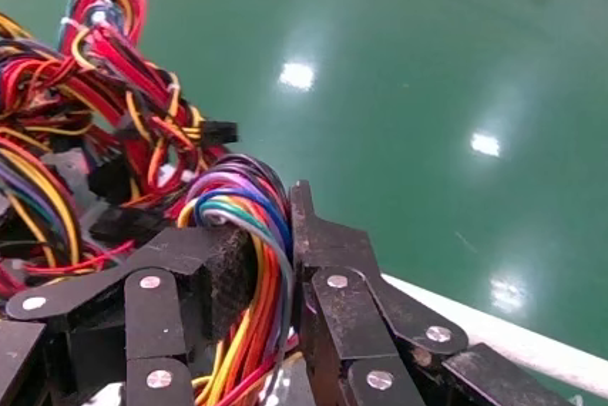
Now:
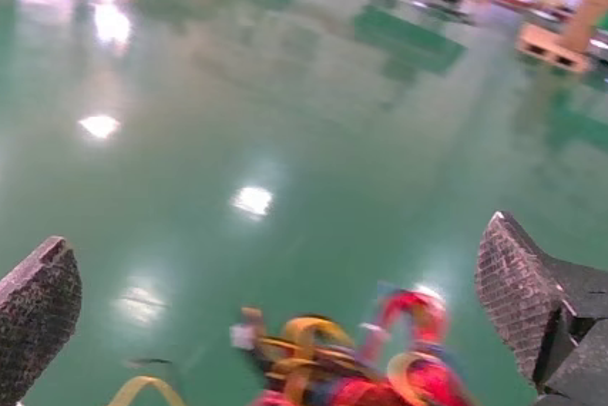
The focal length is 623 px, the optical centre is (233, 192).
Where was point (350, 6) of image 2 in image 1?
out of view
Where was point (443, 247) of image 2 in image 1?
[294, 15]
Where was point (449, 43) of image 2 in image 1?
out of view
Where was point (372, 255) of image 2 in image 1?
[225, 35]
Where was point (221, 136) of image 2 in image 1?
out of view
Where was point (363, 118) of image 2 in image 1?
out of view
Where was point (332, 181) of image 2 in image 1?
out of view
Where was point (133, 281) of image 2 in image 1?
out of view
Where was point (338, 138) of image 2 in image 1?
out of view
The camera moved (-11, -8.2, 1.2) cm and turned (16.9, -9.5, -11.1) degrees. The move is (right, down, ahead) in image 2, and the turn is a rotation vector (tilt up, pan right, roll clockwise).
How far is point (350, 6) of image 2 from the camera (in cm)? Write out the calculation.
In image 1: out of view, so can't triangulate
Depth by eye ≈ 454.7 cm
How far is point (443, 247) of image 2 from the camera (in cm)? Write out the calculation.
In image 1: (294, 15)
Lens distortion: small
With the camera's turn undone = (294, 15) rotated by (-16.9, 9.5, 11.1) degrees = (412, 225)
Disparity in x = 412 - 443 = -31 px
Pixels from centre = 412 - 233 = 179 px
Depth = (focal length * move right - pixels from centre * move ahead) / disparity = (623 * (-11) - 179 * 1.2) / (-31) = (-6853 - 214.8) / (-31) = -7067.8 / (-31) = 228.0 cm
